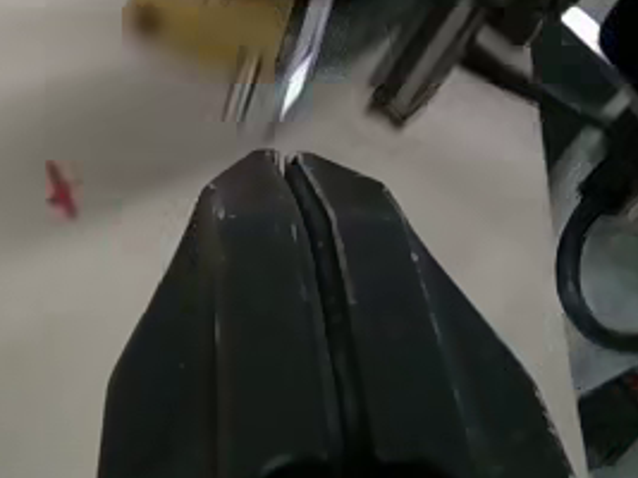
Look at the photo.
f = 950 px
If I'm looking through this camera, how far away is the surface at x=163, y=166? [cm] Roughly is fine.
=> 25 centimeters
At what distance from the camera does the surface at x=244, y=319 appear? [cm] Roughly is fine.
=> 7 centimeters
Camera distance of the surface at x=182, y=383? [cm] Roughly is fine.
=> 7 centimeters
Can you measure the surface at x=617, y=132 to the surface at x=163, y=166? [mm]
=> 111 millimeters
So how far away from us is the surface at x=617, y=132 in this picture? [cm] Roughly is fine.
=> 21 centimeters
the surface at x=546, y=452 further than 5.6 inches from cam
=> nope
